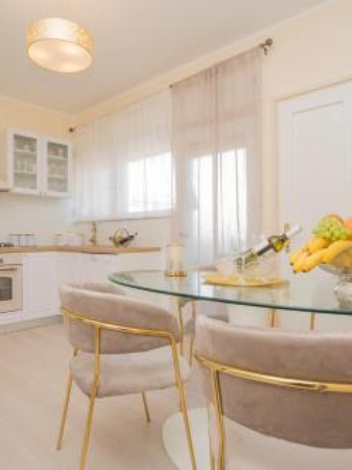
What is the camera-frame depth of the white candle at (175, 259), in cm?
174.3
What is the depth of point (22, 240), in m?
4.117
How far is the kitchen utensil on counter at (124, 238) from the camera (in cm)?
374.6
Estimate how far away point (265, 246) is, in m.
1.488
